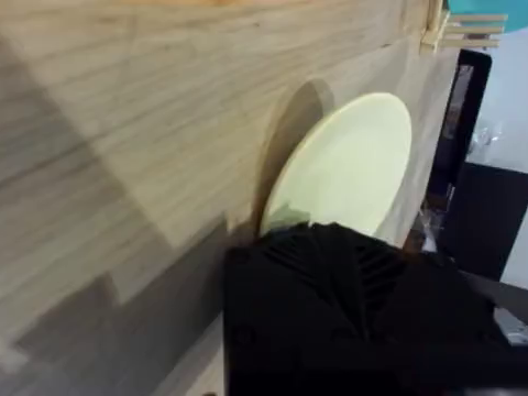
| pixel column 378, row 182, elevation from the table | 0.038 metres |
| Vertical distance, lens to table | 0.074 metres |
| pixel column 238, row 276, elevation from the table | 0.024 metres |
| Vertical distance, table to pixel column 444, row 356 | 0.079 metres |
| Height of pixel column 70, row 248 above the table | 0.000 metres |
